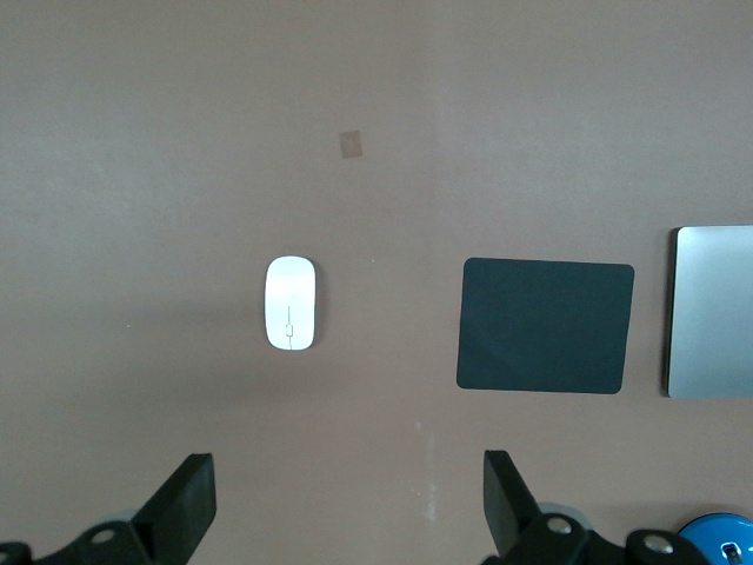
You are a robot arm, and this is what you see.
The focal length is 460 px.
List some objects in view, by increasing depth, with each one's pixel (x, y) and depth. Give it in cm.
white computer mouse: [290, 287]; 53.2 cm
black mouse pad: [526, 325]; 55.2 cm
silver laptop: [711, 353]; 55.3 cm

